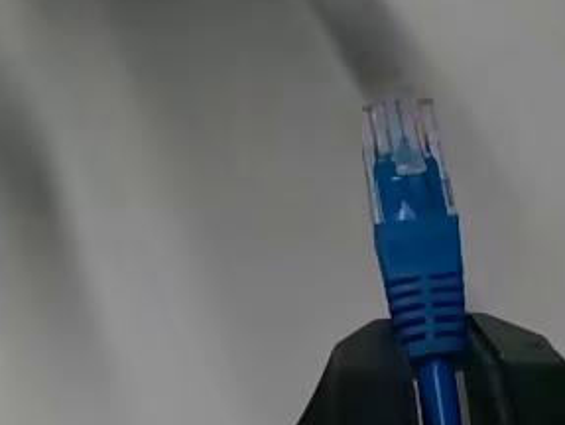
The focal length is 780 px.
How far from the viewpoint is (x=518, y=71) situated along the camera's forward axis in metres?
0.181

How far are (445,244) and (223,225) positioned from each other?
0.072 meters

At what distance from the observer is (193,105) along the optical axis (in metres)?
0.179

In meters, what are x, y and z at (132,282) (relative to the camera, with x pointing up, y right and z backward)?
(-0.014, -0.029, -0.154)

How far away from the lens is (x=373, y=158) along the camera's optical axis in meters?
0.109

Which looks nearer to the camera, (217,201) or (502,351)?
(502,351)

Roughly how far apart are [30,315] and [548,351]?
0.342ft

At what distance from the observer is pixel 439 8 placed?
0.195 m

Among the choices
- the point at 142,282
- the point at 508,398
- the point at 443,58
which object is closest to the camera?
the point at 508,398

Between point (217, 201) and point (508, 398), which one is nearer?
point (508, 398)

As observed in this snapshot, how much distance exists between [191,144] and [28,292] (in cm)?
4.6

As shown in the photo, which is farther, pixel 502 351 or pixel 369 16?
pixel 369 16

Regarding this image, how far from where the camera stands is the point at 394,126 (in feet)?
0.359

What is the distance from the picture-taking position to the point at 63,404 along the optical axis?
5.49 inches

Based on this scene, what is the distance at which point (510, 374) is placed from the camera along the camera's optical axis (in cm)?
7.4

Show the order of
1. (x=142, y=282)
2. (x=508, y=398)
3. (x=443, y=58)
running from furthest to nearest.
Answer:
(x=443, y=58), (x=142, y=282), (x=508, y=398)

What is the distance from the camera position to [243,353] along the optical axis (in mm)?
143

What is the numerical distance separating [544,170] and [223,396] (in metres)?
0.083

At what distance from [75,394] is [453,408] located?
0.080 meters

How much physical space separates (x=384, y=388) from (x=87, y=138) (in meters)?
0.118

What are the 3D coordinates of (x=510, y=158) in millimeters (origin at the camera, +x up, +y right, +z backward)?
(12, 49, -166)

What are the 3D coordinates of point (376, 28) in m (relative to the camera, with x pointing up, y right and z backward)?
(0.045, 0.023, -0.191)

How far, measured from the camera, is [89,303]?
0.151m
